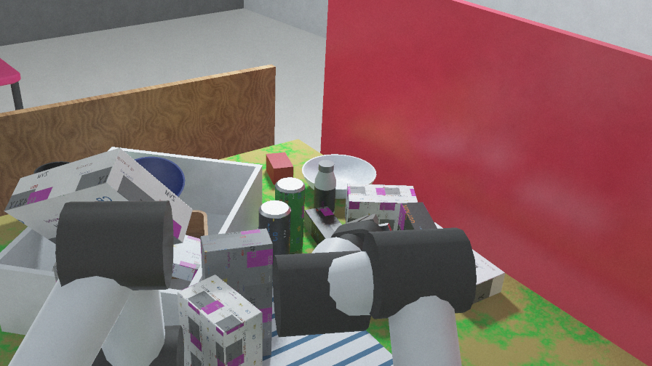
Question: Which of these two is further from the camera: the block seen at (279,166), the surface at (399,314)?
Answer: the block seen at (279,166)

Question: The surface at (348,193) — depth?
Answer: approximately 1.24 m

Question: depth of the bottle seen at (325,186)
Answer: approximately 1.24 m

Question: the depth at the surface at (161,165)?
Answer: approximately 1.18 m

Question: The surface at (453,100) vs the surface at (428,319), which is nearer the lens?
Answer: the surface at (428,319)

